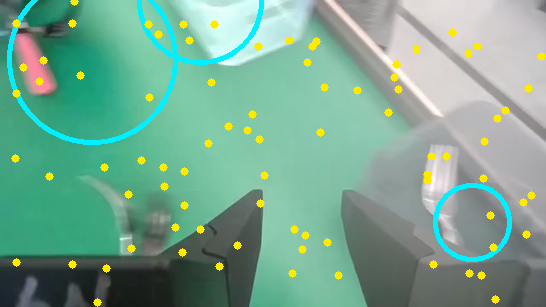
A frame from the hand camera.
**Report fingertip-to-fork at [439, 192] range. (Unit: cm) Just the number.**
14.8

